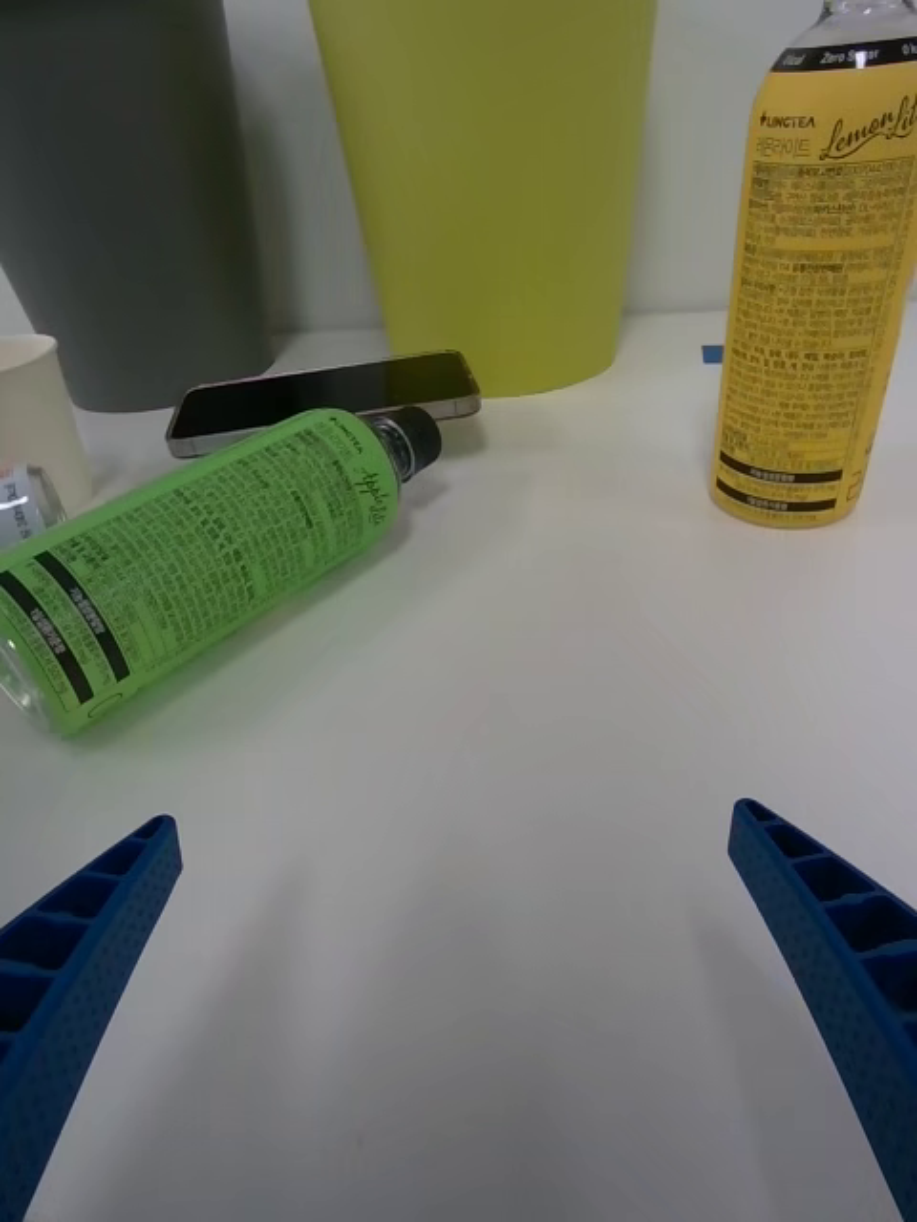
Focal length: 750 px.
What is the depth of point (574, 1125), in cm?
15.0
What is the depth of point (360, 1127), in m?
0.154
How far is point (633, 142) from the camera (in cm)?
42.3
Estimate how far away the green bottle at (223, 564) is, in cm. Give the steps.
True size ≈ 6.1 cm
Edge pixels: (177, 471), (252, 621)
Size in the image = √((252 - 177)² + (621 - 471)²) = 168 px
Distance from the camera = focal length × true size / size in the image = 750 × 6.1 / 168 = 27.2 cm
